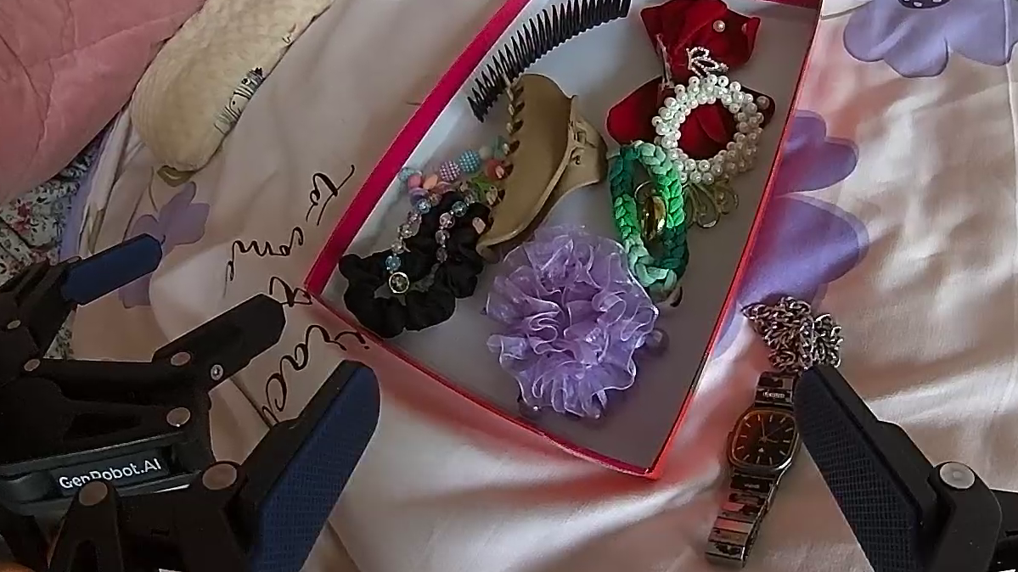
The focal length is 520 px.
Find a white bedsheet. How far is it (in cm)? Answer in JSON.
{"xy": [531, 548], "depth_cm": 17.1}
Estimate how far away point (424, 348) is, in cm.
25.0
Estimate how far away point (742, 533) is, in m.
0.160
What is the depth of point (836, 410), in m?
0.085
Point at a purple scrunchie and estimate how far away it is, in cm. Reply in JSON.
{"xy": [573, 311], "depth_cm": 21.5}
